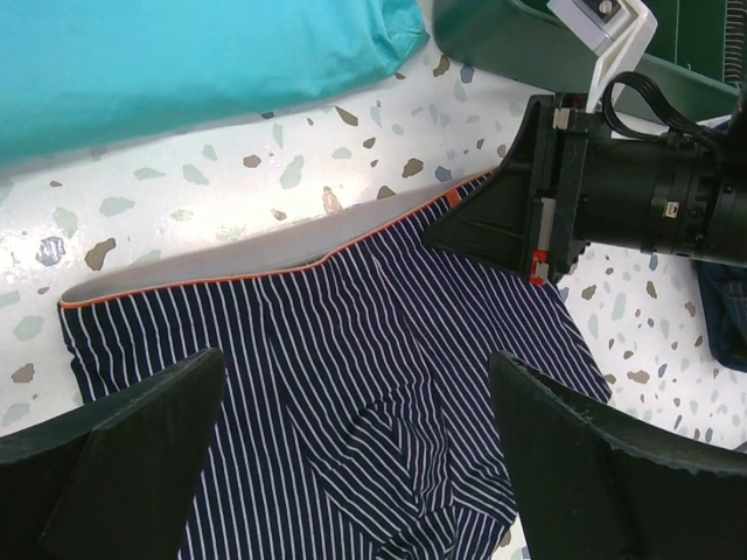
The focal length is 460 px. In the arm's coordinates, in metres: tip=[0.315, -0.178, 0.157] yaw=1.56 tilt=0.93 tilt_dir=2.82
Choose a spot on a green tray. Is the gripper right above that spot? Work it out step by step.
Green tray: at (515, 40)
Where the gripper would land: (276, 330)
Gap right in the image ≈ 0.141 m
Gap up in the image ≈ 0.186 m
Image right, in the arm's axes = (cos(yaw), sin(yaw)) = (cos(1.56), sin(1.56)) = (0.011, 1.000)
Image up, in the arm's axes = (-sin(yaw), cos(yaw)) = (-1.000, 0.011)
Move = gap right × image right + gap up × image up = 0.141 × (0.011, 1.000) + 0.186 × (-1.000, 0.011) = (-0.184, 0.143) m
Goal = tip + move = (0.315, -0.178) + (-0.184, 0.143) = (0.131, -0.035) m
Distance to move = √((-0.184)² + 0.143²) = 0.233 m
Lined up (within 0.02 m)? 0.233 ≥ 0.02, so no
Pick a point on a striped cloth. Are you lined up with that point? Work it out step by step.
Striped cloth: at (356, 448)
Where the gripper would land: (276, 330)
Gap right in the image ≈ 0.053 m
Gap up in the image ≈ -0.078 m
Image right, in the arm's axes = (cos(yaw), sin(yaw)) = (cos(1.56), sin(1.56)) = (0.011, 1.000)
Image up, in the arm's axes = (-sin(yaw), cos(yaw)) = (-1.000, 0.011)
Move = gap right × image right + gap up × image up = 0.053 × (0.011, 1.000) + (-0.078) × (-1.000, 0.011) = (0.079, 0.052) m
Goal = tip + move = (0.315, -0.178) + (0.079, 0.052) = (0.394, -0.126) m
Distance to move = √(0.079² + 0.052²) = 0.095 m
Lined up (within 0.02 m)? 0.095 ≥ 0.02, so no
